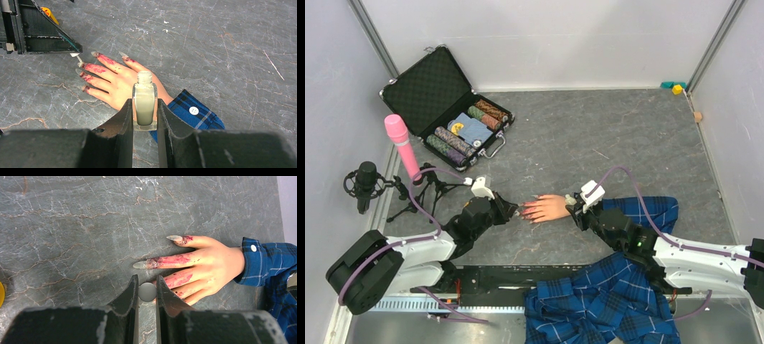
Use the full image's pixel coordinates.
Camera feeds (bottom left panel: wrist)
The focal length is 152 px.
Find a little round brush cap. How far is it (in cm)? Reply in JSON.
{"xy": [147, 292], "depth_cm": 12.0}
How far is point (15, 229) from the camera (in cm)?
11.6
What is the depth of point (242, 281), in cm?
25.0
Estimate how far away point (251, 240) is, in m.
0.263
